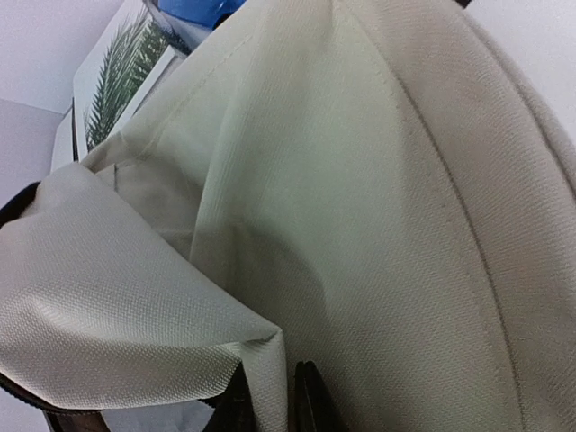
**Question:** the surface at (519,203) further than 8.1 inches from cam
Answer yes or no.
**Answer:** No.

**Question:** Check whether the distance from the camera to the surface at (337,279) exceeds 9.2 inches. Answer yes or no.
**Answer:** No.

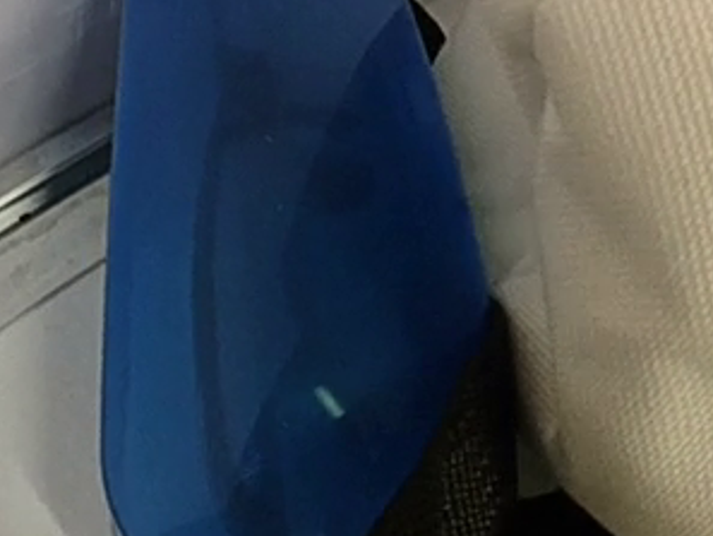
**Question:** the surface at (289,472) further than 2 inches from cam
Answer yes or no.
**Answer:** Yes.

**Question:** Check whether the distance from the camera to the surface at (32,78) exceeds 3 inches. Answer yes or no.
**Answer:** Yes.

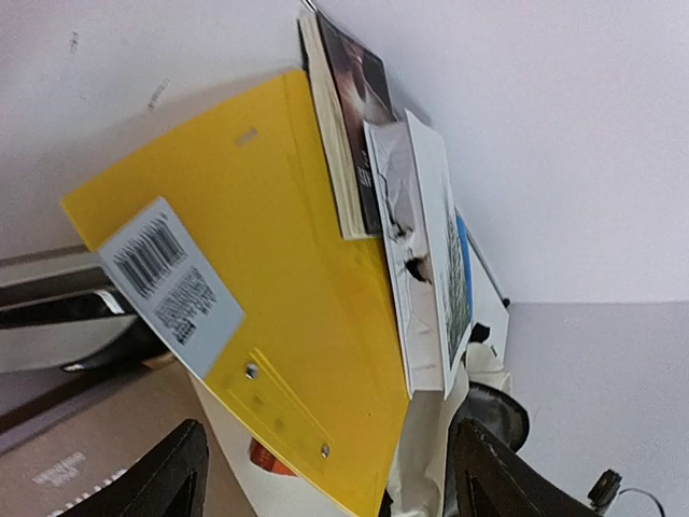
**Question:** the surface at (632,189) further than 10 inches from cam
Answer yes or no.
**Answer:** Yes.

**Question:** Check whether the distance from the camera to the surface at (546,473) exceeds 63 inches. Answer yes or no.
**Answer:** No.

